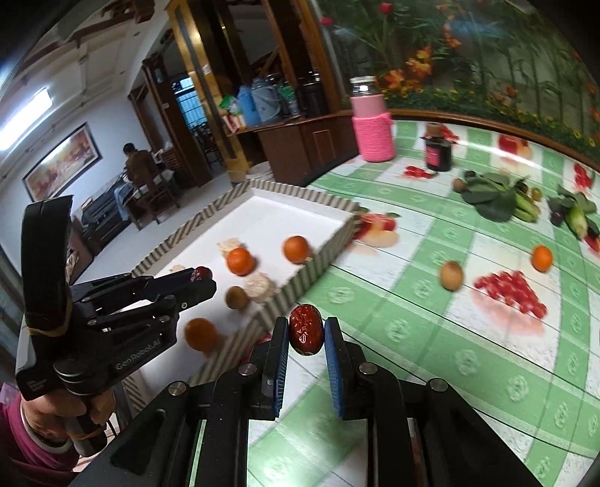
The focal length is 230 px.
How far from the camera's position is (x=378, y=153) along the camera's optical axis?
415mm

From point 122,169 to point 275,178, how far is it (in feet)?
12.756

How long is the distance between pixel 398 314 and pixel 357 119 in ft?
1.280

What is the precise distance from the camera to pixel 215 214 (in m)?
0.359

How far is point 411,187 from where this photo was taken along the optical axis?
333 millimetres

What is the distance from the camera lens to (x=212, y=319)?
23.3 cm

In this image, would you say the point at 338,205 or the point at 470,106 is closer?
the point at 338,205

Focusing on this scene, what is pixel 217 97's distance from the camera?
4.962 feet

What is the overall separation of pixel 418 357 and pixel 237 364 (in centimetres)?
15.7

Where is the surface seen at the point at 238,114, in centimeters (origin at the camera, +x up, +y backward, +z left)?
(121.0, -150.2, 50.3)

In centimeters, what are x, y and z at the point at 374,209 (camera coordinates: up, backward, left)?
(8.2, -31.3, -10.4)

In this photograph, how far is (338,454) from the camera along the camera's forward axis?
0.393 ft

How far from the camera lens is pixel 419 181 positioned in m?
0.341

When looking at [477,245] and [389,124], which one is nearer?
[477,245]

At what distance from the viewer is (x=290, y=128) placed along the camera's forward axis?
1270 mm

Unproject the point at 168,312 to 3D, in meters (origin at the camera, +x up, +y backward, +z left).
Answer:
(-0.031, -0.137, 0.091)

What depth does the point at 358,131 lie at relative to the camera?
40.5 centimetres

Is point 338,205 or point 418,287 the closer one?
point 418,287

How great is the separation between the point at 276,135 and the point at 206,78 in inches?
39.48

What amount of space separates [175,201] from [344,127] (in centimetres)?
263.3

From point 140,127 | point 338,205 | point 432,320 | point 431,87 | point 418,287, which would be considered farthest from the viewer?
point 140,127

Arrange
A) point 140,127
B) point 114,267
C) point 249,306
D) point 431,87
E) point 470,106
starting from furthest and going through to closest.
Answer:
point 140,127 > point 114,267 > point 431,87 > point 470,106 > point 249,306

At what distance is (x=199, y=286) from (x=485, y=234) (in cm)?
32.0
